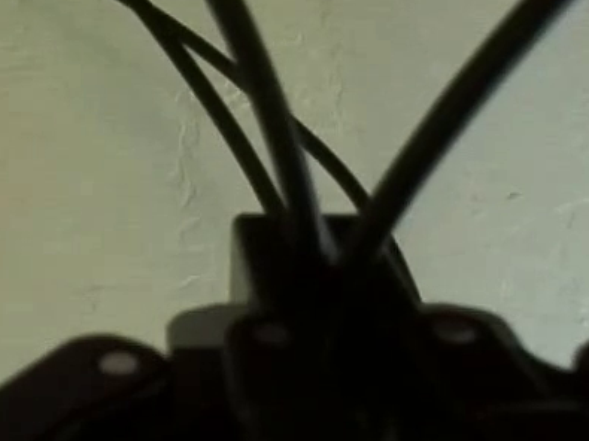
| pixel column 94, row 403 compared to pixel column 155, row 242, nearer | pixel column 94, row 403 |
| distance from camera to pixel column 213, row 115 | 39 cm |
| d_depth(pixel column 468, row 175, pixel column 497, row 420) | 33 cm |
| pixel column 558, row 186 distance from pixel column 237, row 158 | 14 cm |
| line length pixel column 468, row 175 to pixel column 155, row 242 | 14 cm |
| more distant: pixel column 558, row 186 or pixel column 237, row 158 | pixel column 558, row 186 |
